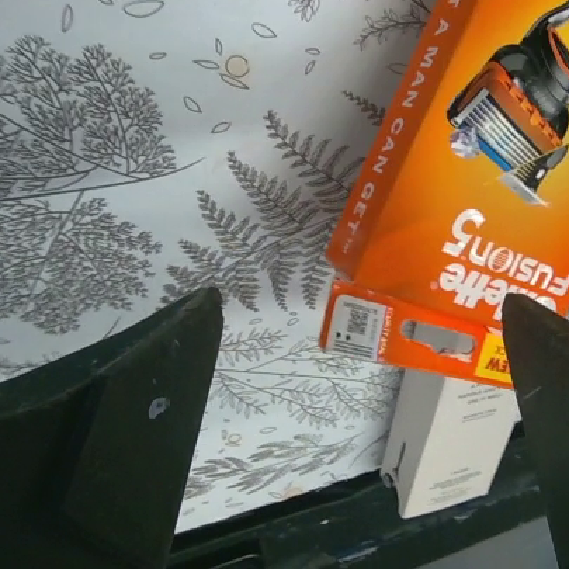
By how much, and which way, is the white box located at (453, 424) off to the side of the gripper?
A: left 1.7 inches B: right 1.7 inches

B

How far ahead of the fingertips is the white box, measured along the gripper's pointing direction?
A: 1.5 inches B: 2.7 inches C: 0.8 inches

C

